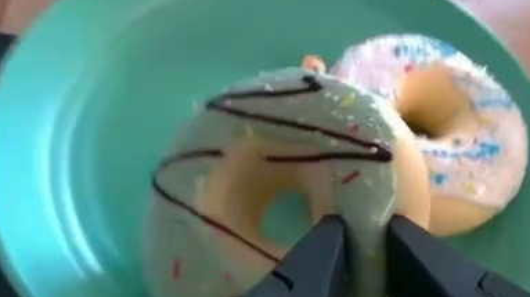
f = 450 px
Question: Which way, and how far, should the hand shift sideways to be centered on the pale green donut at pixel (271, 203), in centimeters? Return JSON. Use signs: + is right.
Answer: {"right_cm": -2.5}

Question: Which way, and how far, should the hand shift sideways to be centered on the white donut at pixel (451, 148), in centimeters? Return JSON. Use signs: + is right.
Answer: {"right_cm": 2.9}

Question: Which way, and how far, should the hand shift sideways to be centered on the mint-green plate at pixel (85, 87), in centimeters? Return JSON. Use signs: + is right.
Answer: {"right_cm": -9.9}

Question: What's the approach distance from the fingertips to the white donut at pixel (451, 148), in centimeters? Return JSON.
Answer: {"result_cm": 4.0}

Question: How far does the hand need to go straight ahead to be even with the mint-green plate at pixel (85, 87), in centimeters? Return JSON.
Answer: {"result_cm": 6.7}

